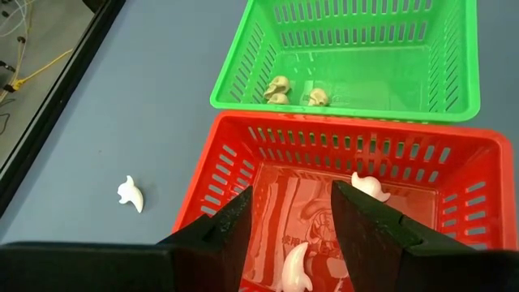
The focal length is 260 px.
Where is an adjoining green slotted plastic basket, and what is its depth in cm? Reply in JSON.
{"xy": [384, 52], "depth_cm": 21.5}
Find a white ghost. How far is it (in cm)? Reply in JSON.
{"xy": [128, 191], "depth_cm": 23.4}
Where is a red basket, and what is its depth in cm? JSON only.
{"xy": [440, 165], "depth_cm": 14.1}
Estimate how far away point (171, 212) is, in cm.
22.0
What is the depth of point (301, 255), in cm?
16.3
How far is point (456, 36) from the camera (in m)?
0.153
